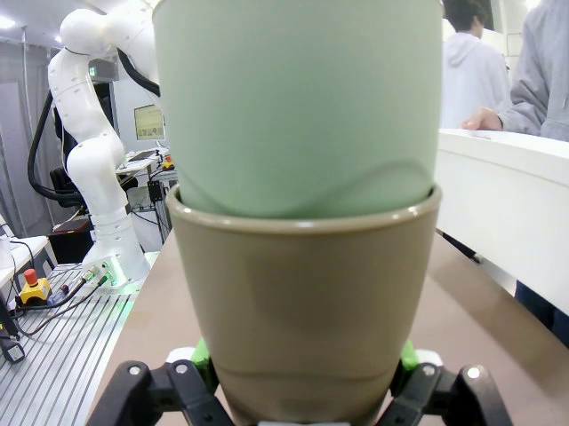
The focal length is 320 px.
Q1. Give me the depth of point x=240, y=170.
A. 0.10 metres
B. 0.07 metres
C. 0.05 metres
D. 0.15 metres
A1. B

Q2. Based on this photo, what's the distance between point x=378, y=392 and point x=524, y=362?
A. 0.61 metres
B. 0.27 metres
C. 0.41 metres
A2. B

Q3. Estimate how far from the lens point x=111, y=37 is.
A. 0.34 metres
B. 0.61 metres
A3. B

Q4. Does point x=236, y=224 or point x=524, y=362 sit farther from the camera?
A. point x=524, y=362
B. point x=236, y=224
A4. A

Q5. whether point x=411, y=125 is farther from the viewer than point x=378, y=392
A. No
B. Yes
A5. A

